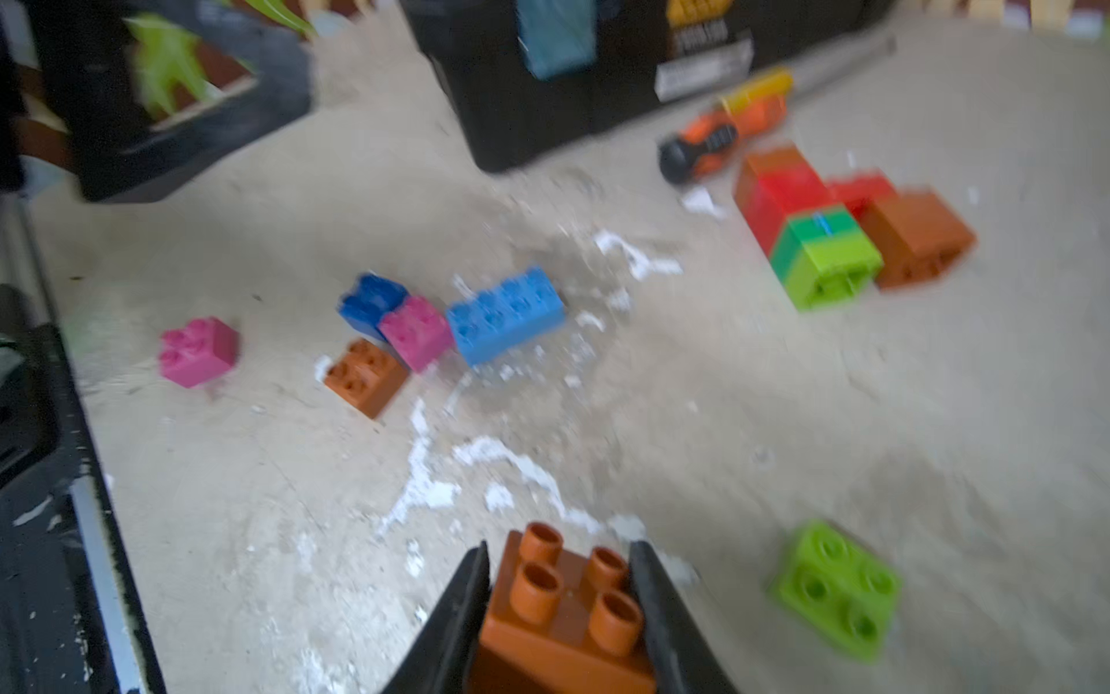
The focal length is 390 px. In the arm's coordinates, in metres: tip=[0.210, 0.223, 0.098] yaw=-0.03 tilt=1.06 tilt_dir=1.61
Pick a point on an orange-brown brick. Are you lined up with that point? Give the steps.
Orange-brown brick: at (565, 618)
Spot straight below the gripper: (554, 568)
Offset right in the picture ≈ 0.004 m
Offset up in the picture ≈ -0.010 m
Picture right, in the arm's axes = (cos(yaw), sin(yaw)) = (cos(-0.03), sin(-0.03)) = (1.000, -0.030)
Picture up, in the arm's axes = (-sin(yaw), cos(yaw)) = (0.030, 1.000)
Move = offset right × picture right + offset up × picture up = 0.004 × (1.000, -0.030) + (-0.010) × (0.030, 1.000) = (0.004, -0.010) m
Target = tip + move = (0.210, 0.223) + (0.004, -0.010) = (0.214, 0.213) m
Distance to move = √(0.004² + (-0.010)²) = 0.011 m
Lined up (within 0.02 m)? 0.011 < 0.02, so yes
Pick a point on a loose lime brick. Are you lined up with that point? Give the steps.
Loose lime brick: at (837, 589)
Spot straight below the gripper: (554, 568)
Offset right in the picture ≈ 0.095 m
Offset up in the picture ≈ 0.000 m
Picture right, in the arm's axes = (cos(yaw), sin(yaw)) = (cos(-0.03), sin(-0.03)) = (1.000, -0.030)
Picture up, in the arm's axes = (-sin(yaw), cos(yaw)) = (0.030, 1.000)
Move = offset right × picture right + offset up × picture up = 0.095 × (1.000, -0.030) + 0.000 × (0.030, 1.000) = (0.095, -0.003) m
Target = tip + move = (0.210, 0.223) + (0.095, -0.003) = (0.305, 0.220) m
Distance to move = √(0.095² + (-0.003)²) = 0.095 m
Lined up (within 0.02 m)? 0.095 ≥ 0.02, so no
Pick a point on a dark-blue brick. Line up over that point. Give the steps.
Dark-blue brick: at (370, 303)
Spot straight below the gripper: (554, 568)
Offset right in the picture ≈ -0.124 m
Offset up in the picture ≈ 0.143 m
Picture right, in the arm's axes = (cos(yaw), sin(yaw)) = (cos(-0.03), sin(-0.03)) = (1.000, -0.030)
Picture up, in the arm's axes = (-sin(yaw), cos(yaw)) = (0.030, 1.000)
Move = offset right × picture right + offset up × picture up = -0.124 × (1.000, -0.030) + 0.143 × (0.030, 1.000) = (-0.120, 0.147) m
Target = tip + move = (0.210, 0.223) + (-0.120, 0.147) = (0.090, 0.370) m
Distance to move = √((-0.120)² + 0.147²) = 0.190 m
Lined up before moving (within 0.02 m)? 0.190 ≥ 0.02, so no
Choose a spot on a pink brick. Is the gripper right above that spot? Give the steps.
Pink brick: at (414, 330)
Spot straight below the gripper: (554, 568)
Offset right in the picture ≈ -0.093 m
Offset up in the picture ≈ 0.123 m
Picture right, in the arm's axes = (cos(yaw), sin(yaw)) = (cos(-0.03), sin(-0.03)) = (1.000, -0.030)
Picture up, in the arm's axes = (-sin(yaw), cos(yaw)) = (0.030, 1.000)
Move = offset right × picture right + offset up × picture up = -0.093 × (1.000, -0.030) + 0.123 × (0.030, 1.000) = (-0.089, 0.126) m
Target = tip + move = (0.210, 0.223) + (-0.089, 0.126) = (0.121, 0.349) m
Distance to move = √((-0.089)² + 0.126²) = 0.154 m
Lined up (within 0.02 m)? 0.154 ≥ 0.02, so no
